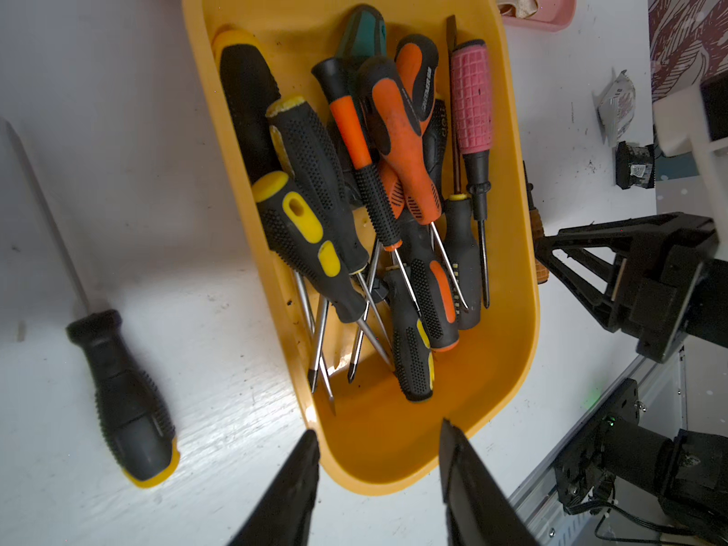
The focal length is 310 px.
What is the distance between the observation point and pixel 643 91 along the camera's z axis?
395 millimetres

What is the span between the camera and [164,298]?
0.156m

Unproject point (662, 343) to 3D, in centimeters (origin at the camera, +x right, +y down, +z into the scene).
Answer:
(16.8, 3.7, 16.3)

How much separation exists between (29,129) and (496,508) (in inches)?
7.97

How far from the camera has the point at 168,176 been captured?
0.153 m

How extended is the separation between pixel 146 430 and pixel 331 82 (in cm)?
16.9

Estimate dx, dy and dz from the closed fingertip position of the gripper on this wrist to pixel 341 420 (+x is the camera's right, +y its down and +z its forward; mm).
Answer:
(-18, 34, 91)

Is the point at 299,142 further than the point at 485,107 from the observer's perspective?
No

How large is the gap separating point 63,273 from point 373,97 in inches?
6.11

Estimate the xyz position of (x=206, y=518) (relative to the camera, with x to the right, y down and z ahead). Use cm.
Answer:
(-8.5, 12.5, 17.3)

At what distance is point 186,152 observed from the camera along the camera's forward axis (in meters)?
0.156

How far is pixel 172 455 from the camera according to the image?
0.146 metres

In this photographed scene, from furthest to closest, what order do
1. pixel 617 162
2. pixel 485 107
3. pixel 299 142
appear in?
pixel 617 162 → pixel 485 107 → pixel 299 142

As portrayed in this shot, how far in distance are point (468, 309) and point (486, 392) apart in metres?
0.052

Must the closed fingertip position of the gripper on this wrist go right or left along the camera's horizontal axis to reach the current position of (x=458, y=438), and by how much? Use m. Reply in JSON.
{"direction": "right", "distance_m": 0.021}

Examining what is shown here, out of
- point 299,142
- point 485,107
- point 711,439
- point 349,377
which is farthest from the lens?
point 711,439

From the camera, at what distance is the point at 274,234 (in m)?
0.128

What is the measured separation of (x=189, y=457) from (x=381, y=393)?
0.359 ft

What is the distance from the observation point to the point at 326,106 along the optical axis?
18.5 centimetres

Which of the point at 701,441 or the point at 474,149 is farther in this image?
the point at 701,441

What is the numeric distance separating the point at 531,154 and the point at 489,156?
0.135 metres

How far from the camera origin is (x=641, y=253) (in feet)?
0.598

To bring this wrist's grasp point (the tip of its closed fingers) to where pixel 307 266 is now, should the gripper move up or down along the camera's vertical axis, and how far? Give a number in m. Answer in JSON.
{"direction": "up", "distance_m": 0.052}

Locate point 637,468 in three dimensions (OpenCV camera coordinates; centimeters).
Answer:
(30.8, 20.6, 33.0)

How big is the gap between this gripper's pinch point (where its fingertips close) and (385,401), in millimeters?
104

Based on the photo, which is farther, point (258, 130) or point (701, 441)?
point (701, 441)

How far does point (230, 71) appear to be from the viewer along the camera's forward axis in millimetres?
139
